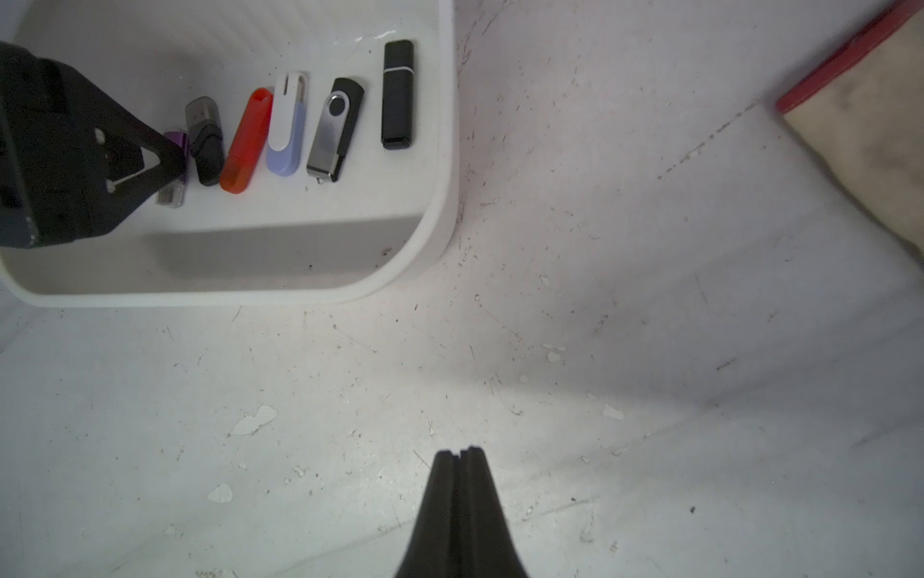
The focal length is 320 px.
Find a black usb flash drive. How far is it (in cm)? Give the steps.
Pixel: (399, 51)
Edge pixels: (396, 148), (399, 40)
Span in pixels = sqrt((399 - 396)^2 + (148 - 40)^2) = 108 px
Actual span ≈ 5.8 cm
Depth = focal length * actual span / span in pixels = 320 * 5.8 / 108 = 17.2 cm
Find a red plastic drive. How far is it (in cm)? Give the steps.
Pixel: (251, 133)
Edge pixels: (228, 191), (269, 91)
Span in pixels = sqrt((269 - 228)^2 + (191 - 91)^2) = 108 px
Actual span ≈ 6.5 cm
Depth = focal length * actual span / span in pixels = 320 * 6.5 / 108 = 19.3 cm
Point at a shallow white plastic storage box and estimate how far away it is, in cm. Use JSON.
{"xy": [293, 242], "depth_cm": 20.1}
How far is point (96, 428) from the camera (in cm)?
22.7
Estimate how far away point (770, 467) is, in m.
0.143
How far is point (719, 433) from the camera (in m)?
0.147
